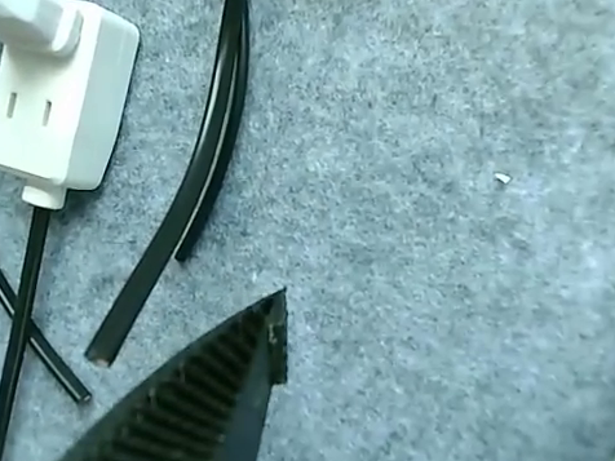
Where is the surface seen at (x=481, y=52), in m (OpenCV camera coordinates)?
(0.041, -0.042, 0.136)

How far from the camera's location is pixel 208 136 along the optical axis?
0.458 ft

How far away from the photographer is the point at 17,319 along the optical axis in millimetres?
172

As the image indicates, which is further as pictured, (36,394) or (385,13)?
(36,394)

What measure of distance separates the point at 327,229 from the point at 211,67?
5.5 cm

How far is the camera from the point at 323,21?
149 mm

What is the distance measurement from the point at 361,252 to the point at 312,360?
31 mm

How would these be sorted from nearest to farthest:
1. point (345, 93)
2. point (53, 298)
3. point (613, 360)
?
point (613, 360), point (345, 93), point (53, 298)

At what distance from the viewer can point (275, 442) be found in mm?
152

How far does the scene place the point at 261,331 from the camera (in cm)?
11.7

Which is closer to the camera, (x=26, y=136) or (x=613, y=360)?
(x=613, y=360)

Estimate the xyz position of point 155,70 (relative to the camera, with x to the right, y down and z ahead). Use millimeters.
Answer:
(-43, -45, 165)

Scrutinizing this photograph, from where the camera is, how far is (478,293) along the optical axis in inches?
5.35

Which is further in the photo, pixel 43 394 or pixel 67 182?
pixel 43 394

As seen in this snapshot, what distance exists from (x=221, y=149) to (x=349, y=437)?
3.13 inches

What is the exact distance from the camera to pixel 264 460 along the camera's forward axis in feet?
0.503

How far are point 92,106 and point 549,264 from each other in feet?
0.396

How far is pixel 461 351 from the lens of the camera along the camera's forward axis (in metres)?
0.137

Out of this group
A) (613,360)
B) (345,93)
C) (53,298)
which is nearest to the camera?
(613,360)

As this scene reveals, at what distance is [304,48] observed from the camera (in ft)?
0.493

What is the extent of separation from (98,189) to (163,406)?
9.5 centimetres

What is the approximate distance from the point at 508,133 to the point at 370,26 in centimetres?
4.3

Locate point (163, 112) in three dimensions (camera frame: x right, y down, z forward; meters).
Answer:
(-0.040, -0.033, 0.165)
